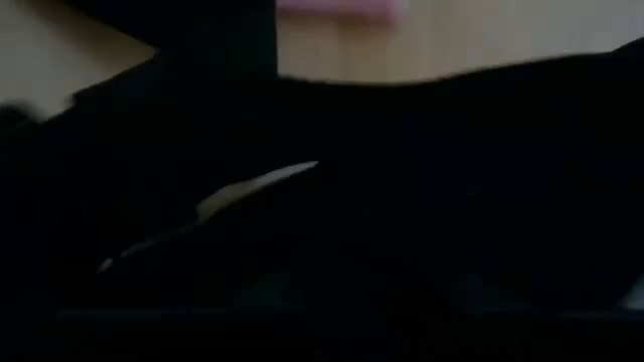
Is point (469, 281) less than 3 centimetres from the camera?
no
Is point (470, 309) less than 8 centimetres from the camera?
yes
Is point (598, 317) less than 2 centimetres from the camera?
no
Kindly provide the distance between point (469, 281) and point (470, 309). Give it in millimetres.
12 millimetres
